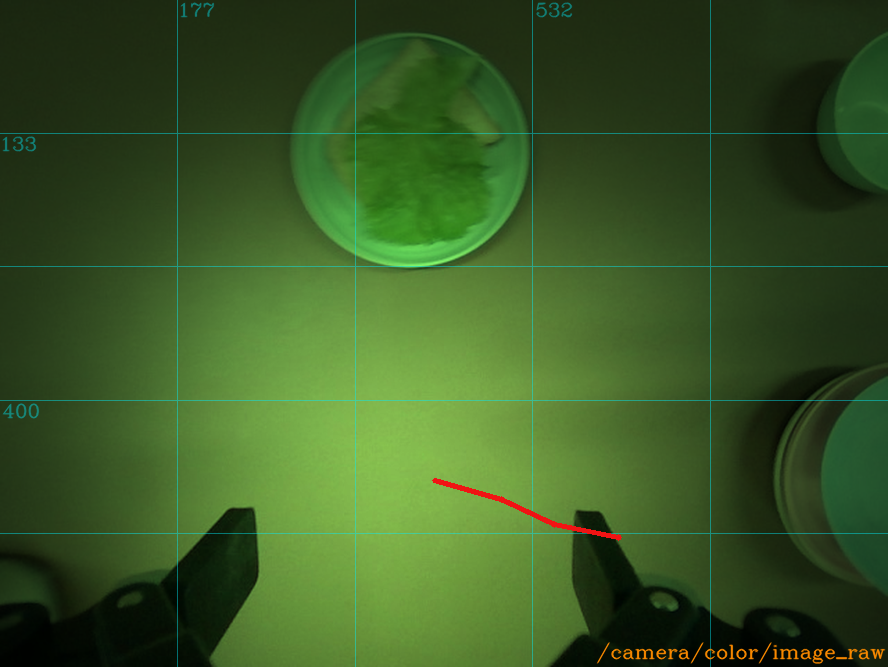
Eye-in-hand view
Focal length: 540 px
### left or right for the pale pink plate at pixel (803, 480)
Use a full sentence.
From the hand's current position, the pale pink plate at pixel (803, 480) is to the right.

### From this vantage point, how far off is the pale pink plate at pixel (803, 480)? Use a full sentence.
The pale pink plate at pixel (803, 480) is at a depth of 44.9 centimeters.

